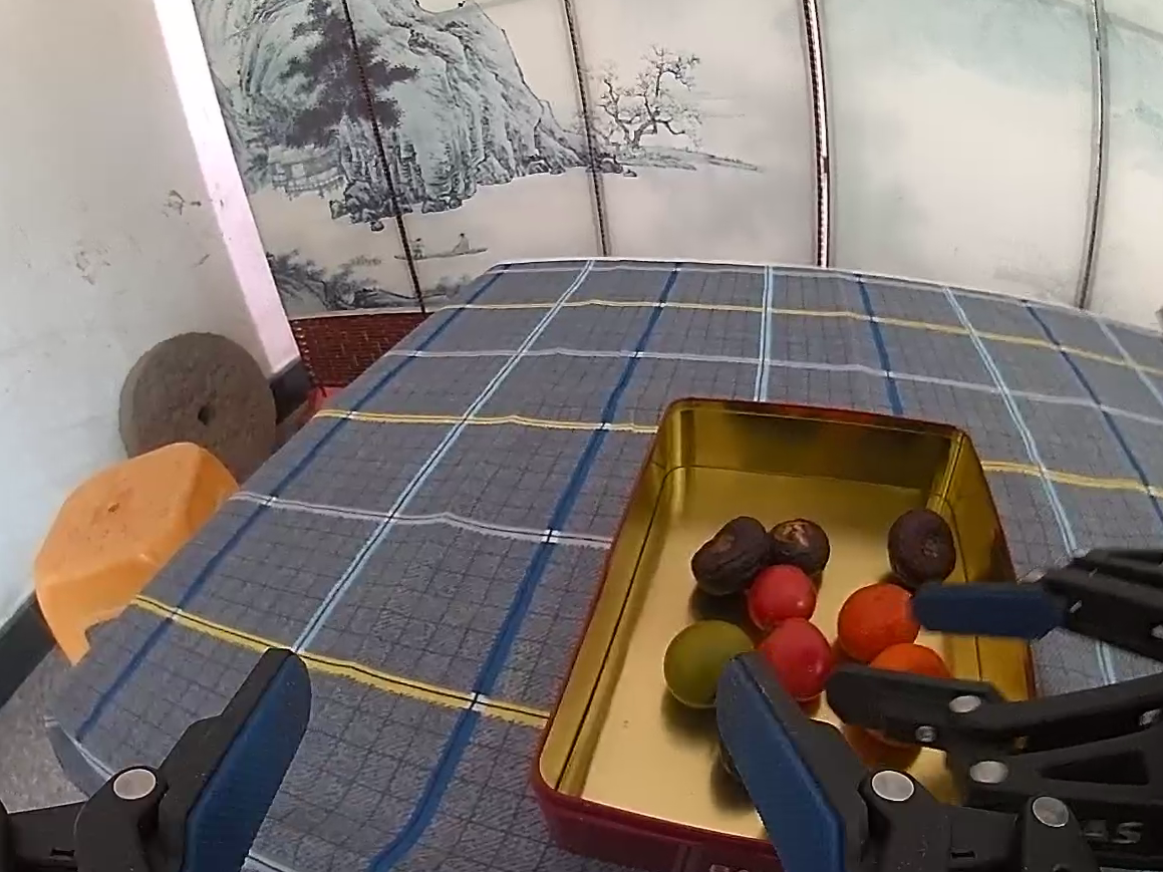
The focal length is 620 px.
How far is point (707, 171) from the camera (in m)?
0.94
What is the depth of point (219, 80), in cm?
123.5
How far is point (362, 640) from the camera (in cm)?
29.8
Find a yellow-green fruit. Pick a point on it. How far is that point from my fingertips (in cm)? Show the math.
Where the fingertips would meet: at (509, 650), depth: about 13.1 cm
Yellow-green fruit: at (694, 659), depth: about 22.2 cm
Forward = object depth - fingertip depth = 22.2 - 13.1 = 9.1 cm
Right of the fingertips: about 7.0 cm
Down from the fingertips: about 3.0 cm
Straight-line distance = sqrt(forward^2 + right^2 + down^2) = sqrt(9.1^2 + 7.0^2 + 3.0^2) = 11.9 cm
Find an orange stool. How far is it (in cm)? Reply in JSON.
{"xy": [119, 528], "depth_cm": 71.7}
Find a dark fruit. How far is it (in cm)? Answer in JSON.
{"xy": [917, 541], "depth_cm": 24.6}
